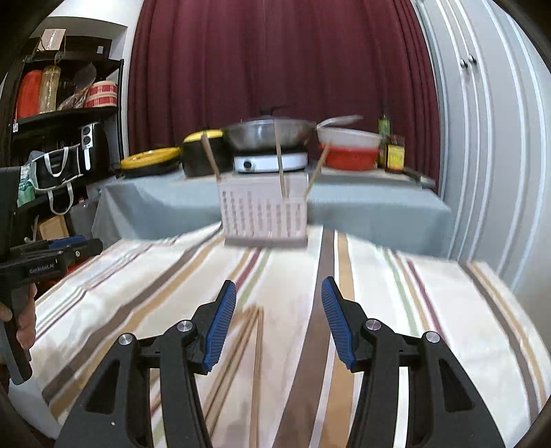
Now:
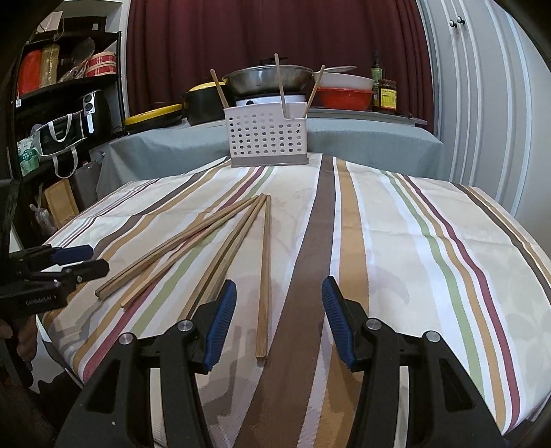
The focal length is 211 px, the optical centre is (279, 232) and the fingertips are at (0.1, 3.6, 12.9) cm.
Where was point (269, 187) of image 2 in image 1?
[264, 287]
